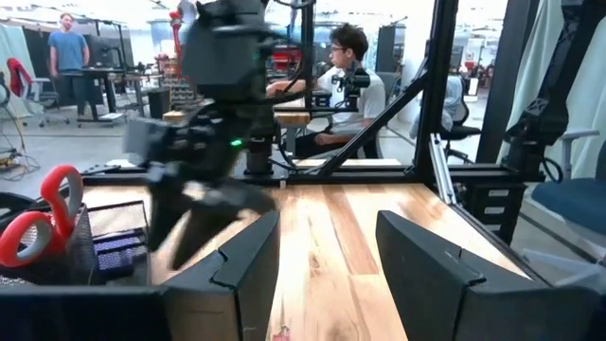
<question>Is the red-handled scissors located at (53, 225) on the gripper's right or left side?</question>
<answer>left</answer>
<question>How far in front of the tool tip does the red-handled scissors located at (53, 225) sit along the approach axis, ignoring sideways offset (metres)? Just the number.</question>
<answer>0.116</answer>
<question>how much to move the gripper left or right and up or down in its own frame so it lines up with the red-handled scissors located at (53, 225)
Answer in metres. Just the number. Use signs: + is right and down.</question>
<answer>-0.211, 0.067</answer>
